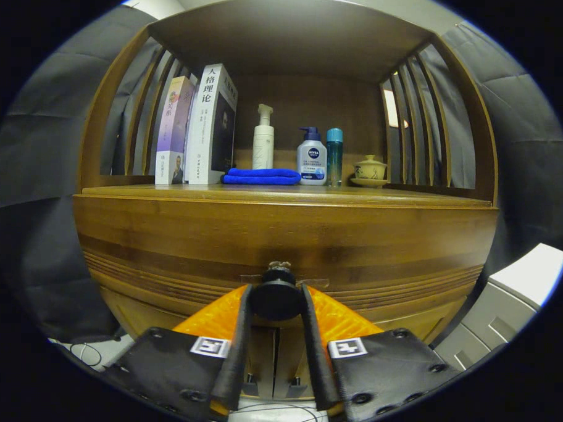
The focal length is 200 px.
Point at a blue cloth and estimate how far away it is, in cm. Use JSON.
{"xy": [257, 176], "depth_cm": 35.0}
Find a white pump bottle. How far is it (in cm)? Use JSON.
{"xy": [265, 131], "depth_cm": 39.7}
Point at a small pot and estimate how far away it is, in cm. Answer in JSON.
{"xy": [369, 168], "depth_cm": 41.3}
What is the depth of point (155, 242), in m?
0.160
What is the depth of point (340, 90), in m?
0.475
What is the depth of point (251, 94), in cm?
48.1
